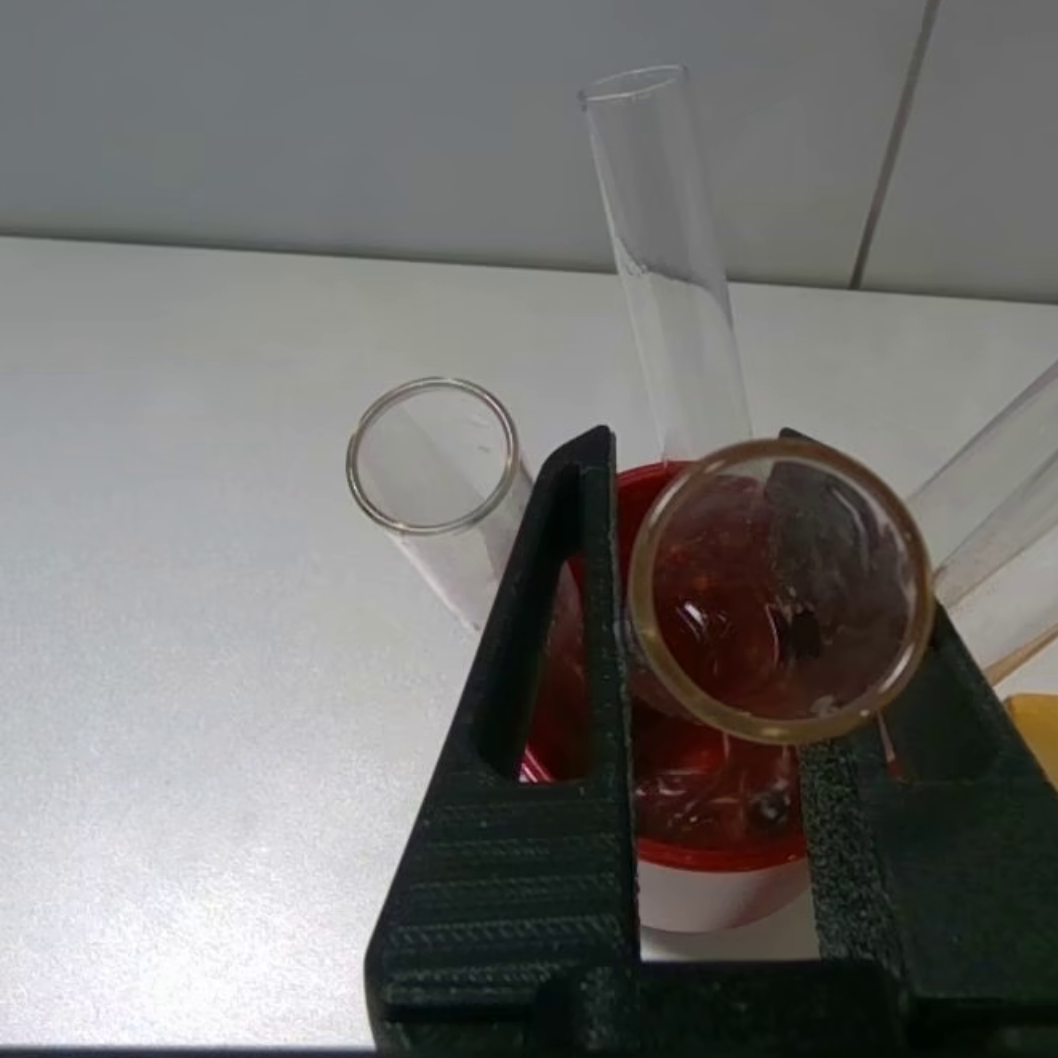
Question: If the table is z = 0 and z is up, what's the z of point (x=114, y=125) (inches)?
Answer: 2.0 in

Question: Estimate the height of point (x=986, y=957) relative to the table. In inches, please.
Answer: 7.6 in

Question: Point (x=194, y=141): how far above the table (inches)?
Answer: 1.8 in

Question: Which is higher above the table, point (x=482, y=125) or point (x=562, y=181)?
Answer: point (x=482, y=125)

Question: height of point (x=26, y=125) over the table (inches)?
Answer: 1.9 in

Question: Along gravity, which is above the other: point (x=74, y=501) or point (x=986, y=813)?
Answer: point (x=986, y=813)

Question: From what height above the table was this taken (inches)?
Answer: 10.5 in

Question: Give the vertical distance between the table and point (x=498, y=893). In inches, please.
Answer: 7.4 in

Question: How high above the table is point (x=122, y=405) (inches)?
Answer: 0.0 in

